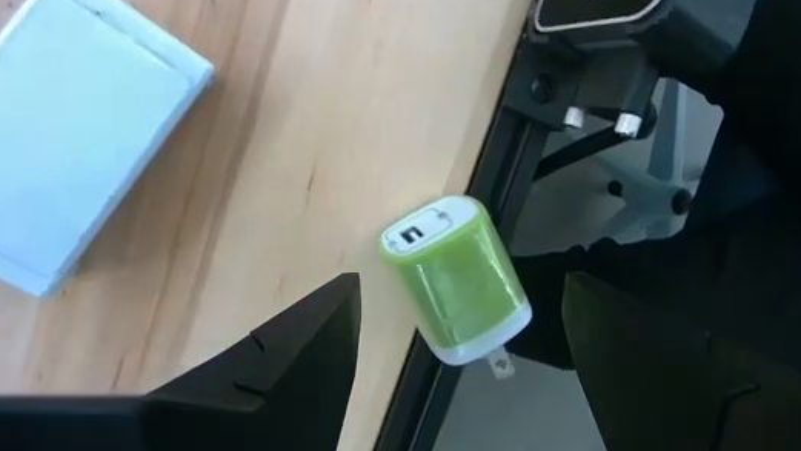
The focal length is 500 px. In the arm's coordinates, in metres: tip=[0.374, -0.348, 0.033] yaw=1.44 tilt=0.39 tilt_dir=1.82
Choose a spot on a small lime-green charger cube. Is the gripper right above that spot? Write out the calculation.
Small lime-green charger cube: pixel (454, 279)
Going straight down, the gripper lands at: (444, 272)
Error right in the image: about 0.002 m
Error up in the image: about -0.003 m
Image right, in the arm's axes = (cos(yaw), sin(yaw)) = (cos(1.44), sin(1.44)) = (0.130, 0.991)
Image up, in the arm's axes = (-sin(yaw), cos(yaw)) = (-0.991, 0.130)
Move = error right * image right + error up * image up = 0.002 * (0.130, 0.991) + (-0.003) * (-0.991, 0.130) = (0.003, 0.002) m
New position = tip + move = (0.374, -0.348) + (0.003, 0.002) = (0.377, -0.346) m
Distance to move = sqrt(0.003^2 + 0.002^2) = 0.004 m
Lined up (within 0.02 m)? 0.004 < 0.02, so yes
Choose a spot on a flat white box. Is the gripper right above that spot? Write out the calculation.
Flat white box: pixel (56, 122)
Going straight down, the gripper lands at: (444, 272)
Error right in the image: about -0.079 m
Error up in the image: about 0.037 m
Image right, in the arm's axes = (cos(yaw), sin(yaw)) = (cos(1.44), sin(1.44)) = (0.130, 0.991)
Image up, in the arm's axes = (-sin(yaw), cos(yaw)) = (-0.991, 0.130)
Move = error right * image right + error up * image up = -0.079 * (0.130, 0.991) + 0.037 * (-0.991, 0.130) = (-0.047, -0.073) m
New position = tip + move = (0.374, -0.348) + (-0.047, -0.073) = (0.327, -0.421) m
Distance to move = sqrt((-0.047)^2 + (-0.073)^2) = 0.087 m
Lined up (within 0.02 m)? 0.087 >= 0.02, so no
